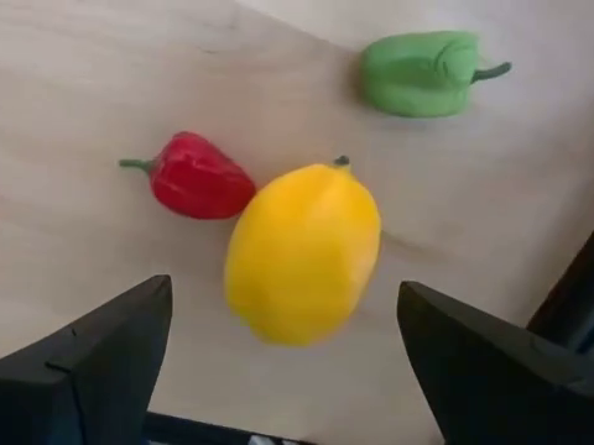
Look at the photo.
Query: Is the green pepper at pixel column 422, row 74 more than 12 mm in width?
Result: yes
Query: What distance is the red pepper at pixel column 191, row 177 from the camera at? In mm, please. Number only.
Result: 132
Query: Tell me how far it is between the green pepper at pixel column 422, row 74 and the yellow lemon at pixel column 302, row 252. In mm, please. Number only.
Result: 67
Query: Tell me the distance from the viewpoint to the yellow lemon. In mm, please. Number only.
Result: 119
